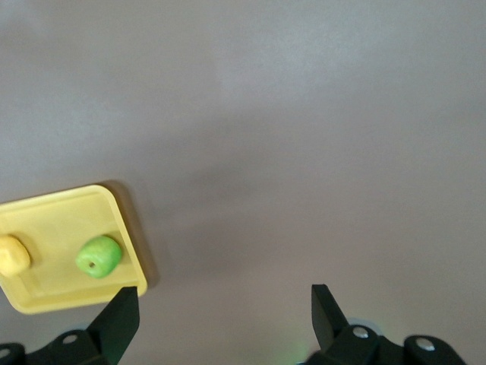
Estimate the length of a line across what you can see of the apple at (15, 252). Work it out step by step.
True span ≈ 7.7 cm
Edges: (15, 238), (15, 274)
Apparent span = 274 − 238 = 36 px
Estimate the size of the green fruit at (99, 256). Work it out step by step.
True span ≈ 7.4 cm
Edges: (83, 246), (115, 267)
Apparent span = √((115 − 83)² + (267 − 246)²) = 38 px
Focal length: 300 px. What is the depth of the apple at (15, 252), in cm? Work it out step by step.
Distance = focal length × true span / apparent span = 300 × 7.7 / 36 = 64.2 cm
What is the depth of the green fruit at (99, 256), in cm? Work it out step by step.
Distance = focal length × true span / apparent span = 300 × 7.4 / 38 = 58.4 cm
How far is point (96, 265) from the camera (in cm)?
57.4
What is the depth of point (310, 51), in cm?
49.5
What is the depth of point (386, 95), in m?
0.509
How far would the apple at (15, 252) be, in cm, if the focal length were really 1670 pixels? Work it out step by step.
Distance = focal length × true span / apparent span = 1670 × 7.7 / 36 = 357.2 cm
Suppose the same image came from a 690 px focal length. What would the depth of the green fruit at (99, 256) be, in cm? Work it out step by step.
Distance = focal length × true span / apparent span = 690 × 7.4 / 38 = 134.4 cm
